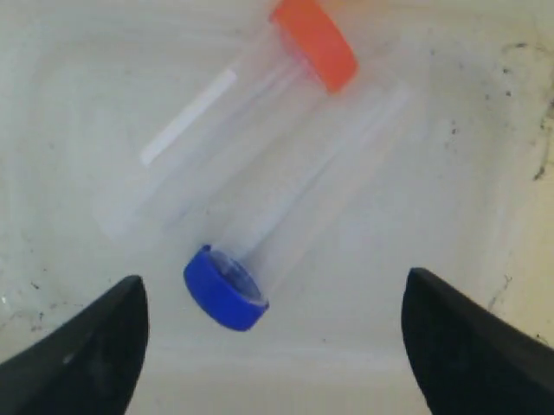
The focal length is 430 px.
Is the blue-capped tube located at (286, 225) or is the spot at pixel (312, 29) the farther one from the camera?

the blue-capped tube located at (286, 225)

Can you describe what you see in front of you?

I see two clear tubes lying diagonally side by side on a pale, scuffed surface, one with an orange-red cap at the top and one with a blue cap lower down. My two dark gripper fingers show at the bottom of the view.

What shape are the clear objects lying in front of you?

They are long, narrow cylinders.

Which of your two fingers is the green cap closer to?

The cap nearer your fingers is blue, not green, and it is closer to the left finger.

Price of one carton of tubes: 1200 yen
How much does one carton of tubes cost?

1200 yen

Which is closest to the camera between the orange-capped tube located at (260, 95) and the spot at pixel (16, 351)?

the orange-capped tube located at (260, 95)

